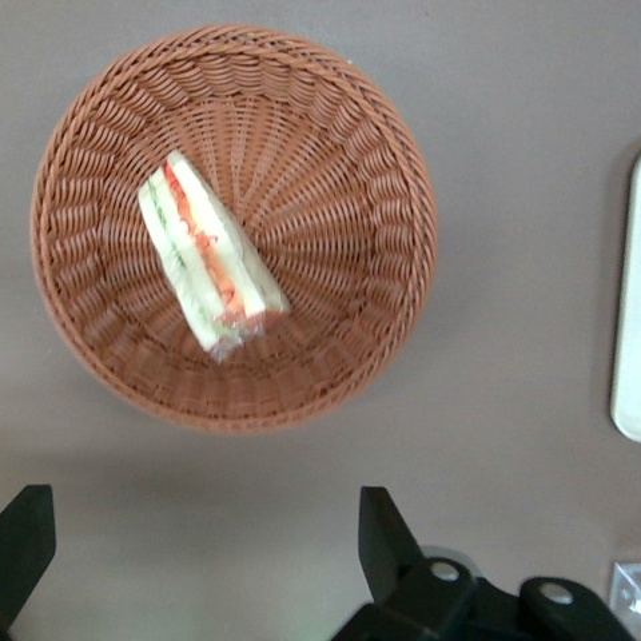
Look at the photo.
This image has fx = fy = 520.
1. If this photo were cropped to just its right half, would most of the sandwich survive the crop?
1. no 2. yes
1.
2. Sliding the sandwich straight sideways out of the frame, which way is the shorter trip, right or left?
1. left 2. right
1.
